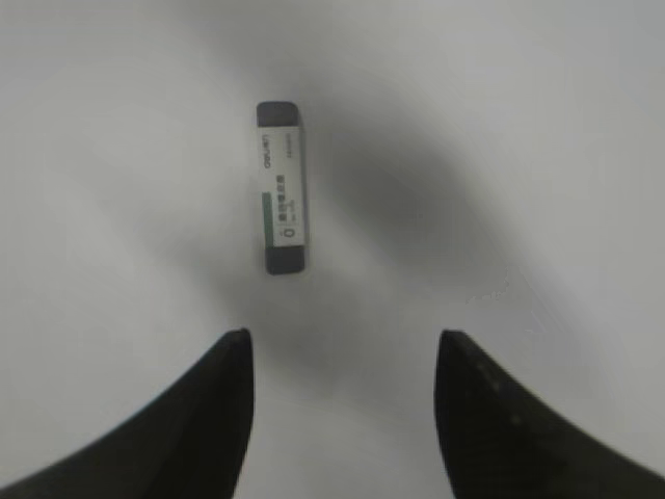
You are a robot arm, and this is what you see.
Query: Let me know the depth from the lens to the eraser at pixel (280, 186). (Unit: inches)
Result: Roughly 8.0 inches.
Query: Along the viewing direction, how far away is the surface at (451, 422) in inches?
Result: Roughly 4.2 inches.
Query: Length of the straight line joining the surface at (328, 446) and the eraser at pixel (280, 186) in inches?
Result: Roughly 4.4 inches.
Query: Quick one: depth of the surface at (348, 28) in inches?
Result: Roughly 7.7 inches.
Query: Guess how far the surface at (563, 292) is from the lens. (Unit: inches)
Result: Roughly 8.2 inches.
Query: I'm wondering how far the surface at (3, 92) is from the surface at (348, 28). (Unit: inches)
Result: Roughly 5.3 inches.
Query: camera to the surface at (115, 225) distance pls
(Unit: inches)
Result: Roughly 8.1 inches.
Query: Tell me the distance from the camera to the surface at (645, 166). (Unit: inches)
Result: Roughly 8.0 inches.
